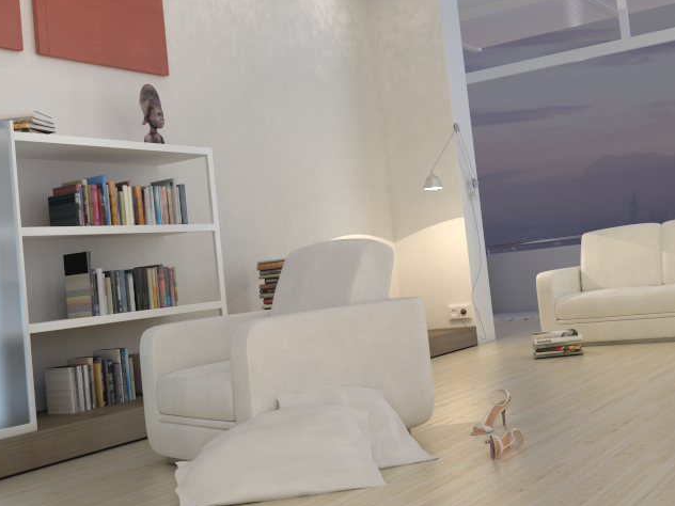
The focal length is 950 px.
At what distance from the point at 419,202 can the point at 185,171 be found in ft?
8.49

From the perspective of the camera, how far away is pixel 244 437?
328cm

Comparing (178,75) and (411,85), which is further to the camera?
(411,85)

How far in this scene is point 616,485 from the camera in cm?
278

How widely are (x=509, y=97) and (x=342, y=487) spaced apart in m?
12.2

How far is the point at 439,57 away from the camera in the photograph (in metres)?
8.04

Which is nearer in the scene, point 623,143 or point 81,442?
point 81,442

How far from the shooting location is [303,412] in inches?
132

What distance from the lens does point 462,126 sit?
8143 millimetres

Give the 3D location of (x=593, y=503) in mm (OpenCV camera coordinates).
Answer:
(707, 691, 2616)

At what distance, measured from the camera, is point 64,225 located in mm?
5022

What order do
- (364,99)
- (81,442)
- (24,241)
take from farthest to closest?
(364,99)
(24,241)
(81,442)

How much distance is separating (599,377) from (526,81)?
1022 cm

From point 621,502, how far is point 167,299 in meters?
3.39

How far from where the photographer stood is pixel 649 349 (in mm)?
6176

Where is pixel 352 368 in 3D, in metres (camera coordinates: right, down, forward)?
(0.06, 0.44, 3.68)

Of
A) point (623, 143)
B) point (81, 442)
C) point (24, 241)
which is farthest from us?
point (623, 143)

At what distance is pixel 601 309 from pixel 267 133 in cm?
275

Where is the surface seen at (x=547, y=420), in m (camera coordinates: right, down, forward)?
(0.89, 0.71, 4.01)

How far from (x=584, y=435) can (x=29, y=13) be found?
3.78 meters

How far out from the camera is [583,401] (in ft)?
14.3

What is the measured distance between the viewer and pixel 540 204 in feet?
47.9
